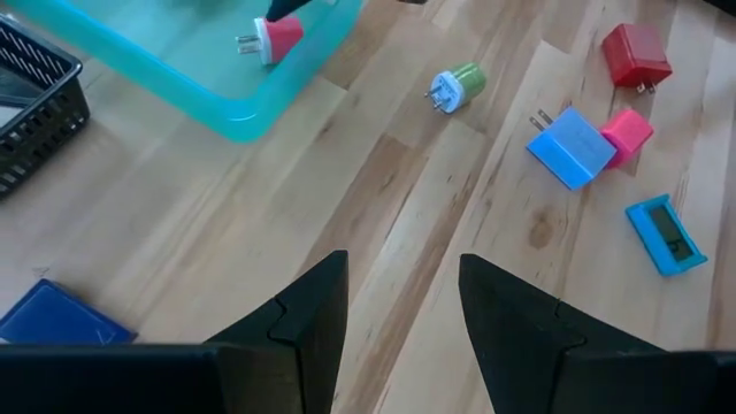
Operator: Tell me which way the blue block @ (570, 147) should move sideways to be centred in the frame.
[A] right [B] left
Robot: [B] left
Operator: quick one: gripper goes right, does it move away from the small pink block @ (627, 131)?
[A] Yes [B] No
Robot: [B] No
